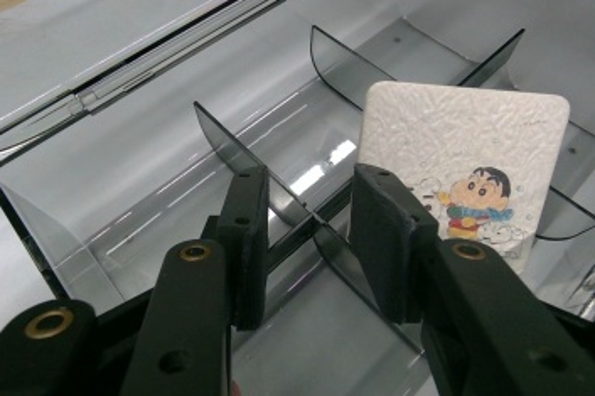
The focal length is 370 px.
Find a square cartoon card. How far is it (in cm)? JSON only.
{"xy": [464, 140], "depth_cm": 10.4}
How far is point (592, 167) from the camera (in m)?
0.144
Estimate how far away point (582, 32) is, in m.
0.132
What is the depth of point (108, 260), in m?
0.128
